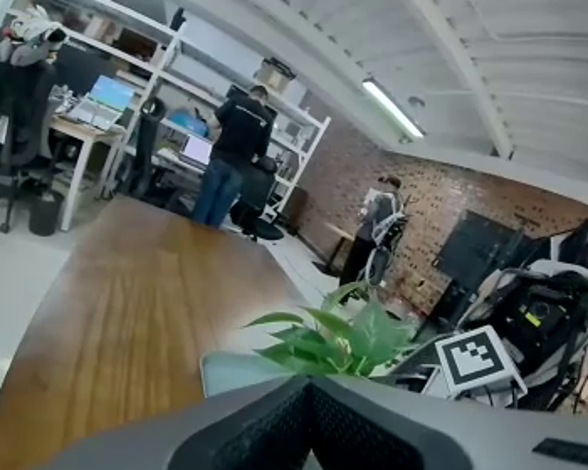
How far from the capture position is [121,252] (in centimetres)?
48.0

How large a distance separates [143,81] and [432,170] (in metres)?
3.978

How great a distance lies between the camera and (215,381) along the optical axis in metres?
0.318

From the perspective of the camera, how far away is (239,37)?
2920 mm

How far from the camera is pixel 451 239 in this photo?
2300 millimetres

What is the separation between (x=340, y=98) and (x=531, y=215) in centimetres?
303.9

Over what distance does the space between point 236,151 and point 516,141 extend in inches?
133.42

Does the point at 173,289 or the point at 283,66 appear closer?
the point at 173,289

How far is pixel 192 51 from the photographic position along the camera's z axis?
2.347 m

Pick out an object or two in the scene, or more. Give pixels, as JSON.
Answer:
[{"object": "flower", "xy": [333, 333]}]

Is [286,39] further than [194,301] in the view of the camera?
Yes

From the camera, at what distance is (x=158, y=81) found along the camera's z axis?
7.649ft

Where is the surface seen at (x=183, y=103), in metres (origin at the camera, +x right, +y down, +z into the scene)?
(-1.324, -1.578, 2.749)

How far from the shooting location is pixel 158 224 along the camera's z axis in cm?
70.7

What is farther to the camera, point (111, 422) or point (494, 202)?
point (494, 202)

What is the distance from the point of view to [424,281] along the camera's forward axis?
2.730 meters

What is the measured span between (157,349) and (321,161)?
20.281 feet

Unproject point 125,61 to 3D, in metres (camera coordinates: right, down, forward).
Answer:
(-1.721, -1.761, 2.041)
